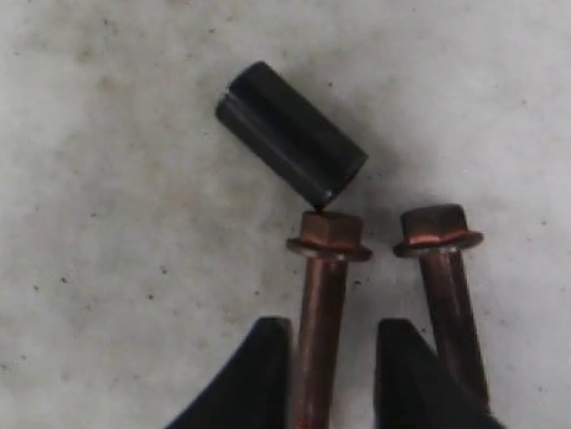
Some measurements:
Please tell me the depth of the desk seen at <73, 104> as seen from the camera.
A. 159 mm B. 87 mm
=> A. 159 mm
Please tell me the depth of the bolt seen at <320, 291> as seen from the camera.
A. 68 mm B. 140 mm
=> B. 140 mm
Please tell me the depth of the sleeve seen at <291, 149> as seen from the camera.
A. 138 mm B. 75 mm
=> A. 138 mm
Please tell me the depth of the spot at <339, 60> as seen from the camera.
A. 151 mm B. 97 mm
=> A. 151 mm
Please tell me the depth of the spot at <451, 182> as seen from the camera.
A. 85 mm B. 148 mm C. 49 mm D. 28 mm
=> B. 148 mm
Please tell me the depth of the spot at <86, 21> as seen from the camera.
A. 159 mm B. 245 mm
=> A. 159 mm
